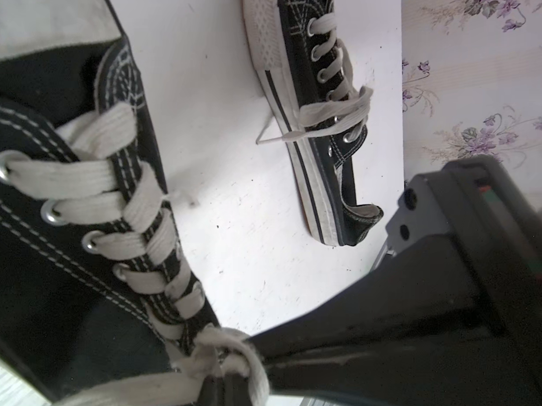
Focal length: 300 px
> How far does the spot at (386, 325) lie from the point of view of this shot?
[A] 10.5 cm [B] 5.3 cm [C] 2.7 cm
[A] 10.5 cm
> What's the depth of the spot at (485, 91) in this frame?
[A] 59.0 cm [B] 95.3 cm
[A] 59.0 cm
> Say which is more distant from the camera: the spot at (417, 115) or the spot at (69, 0).
[A] the spot at (69, 0) [B] the spot at (417, 115)
[B] the spot at (417, 115)
> distance the spot at (320, 196) and the spot at (417, 115)
[A] 26.6 cm [B] 88.7 cm [C] 48.6 cm
[C] 48.6 cm
> Depth-wise, how much farther is the spot at (320, 196) than the spot at (222, 135)?
[A] 14.5 cm [B] 7.6 cm [C] 27.6 cm
[B] 7.6 cm
> Work out how far the spot at (76, 146) is from the camera's viewpoint.
[A] 14.4 cm [B] 25.8 cm [C] 8.1 cm
[C] 8.1 cm
> The spot at (69, 0) from the spot at (222, 135), distance?
[A] 11.6 cm [B] 39.6 cm [C] 6.3 cm [D] 21.4 cm
[A] 11.6 cm
